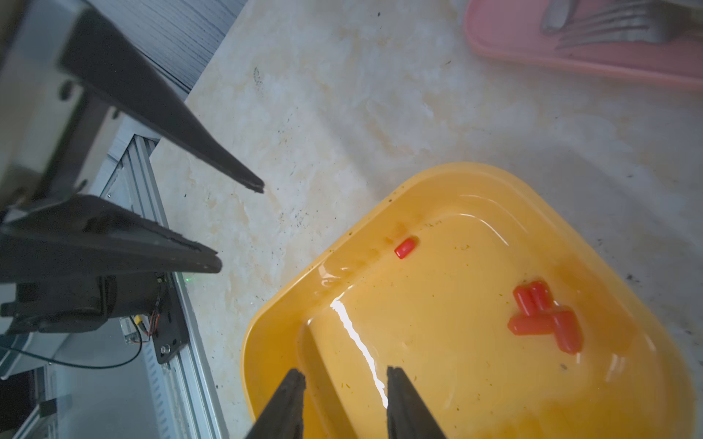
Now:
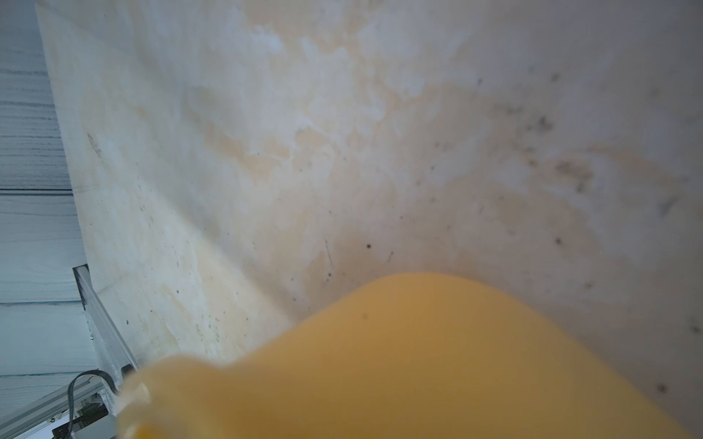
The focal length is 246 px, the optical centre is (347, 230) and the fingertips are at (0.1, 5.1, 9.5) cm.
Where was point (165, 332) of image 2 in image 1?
[237, 212]
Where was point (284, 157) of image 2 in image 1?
[409, 154]
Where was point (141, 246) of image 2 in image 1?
[258, 151]
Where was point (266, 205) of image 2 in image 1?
[387, 168]
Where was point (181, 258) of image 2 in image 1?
[298, 171]
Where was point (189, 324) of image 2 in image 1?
[273, 211]
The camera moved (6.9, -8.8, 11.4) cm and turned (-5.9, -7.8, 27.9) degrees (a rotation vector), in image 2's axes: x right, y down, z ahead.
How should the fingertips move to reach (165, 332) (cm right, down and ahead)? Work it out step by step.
Same point in image 1: (237, 212)
Lens distortion: small
With the camera's turn undone = (237, 212) rotated by (5.9, 7.8, -27.9) degrees = (272, 232)
Shift in x = 272 − 165 = 107 px
Pixels from centre = 272 − 347 = -75 px
Depth = (focal length × move right − pixels from centre × move ahead) / shift = (246 × 6.9 − (-75) × 11.4) / 107 = (1697.4 − (-855)) / 107 = 2552.4 / 107 = 23.9 cm
Right of the camera ≈ -17.7 cm
Down from the camera ≈ 9.2 cm
From the fingertips = (right, down, depth) − fingertips = (-17.7, 9.2, 23.9) − (0.1, 5.1, 9.5) = (-17.8, 4.1, 14.4) cm
Between the fingers? no
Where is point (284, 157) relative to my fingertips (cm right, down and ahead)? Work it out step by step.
Same point in image 1: (409, 154)
Lens distortion: small
With the camera's turn undone = (409, 154) rotated by (5.9, 7.8, -27.9) degrees = (395, 92)
Shift in x = 395 − 284 = 111 px
Pixels from centre = 395 − 347 = 48 px
Depth = (focal length × move right − pixels from centre × move ahead) / shift = (246 × 6.9 − 48 × 11.4) / 111 = (1697.4 − 547.2) / 111 = 1150.2 / 111 = 10.4 cm
Right of the camera ≈ -2.6 cm
Down from the camera ≈ -2.9 cm
From the fingertips = (right, down, depth) − fingertips = (-2.6, -2.9, 10.4) − (0.1, 5.1, 9.5) = (-2.7, -8.0, 0.9) cm
Between the fingers? no
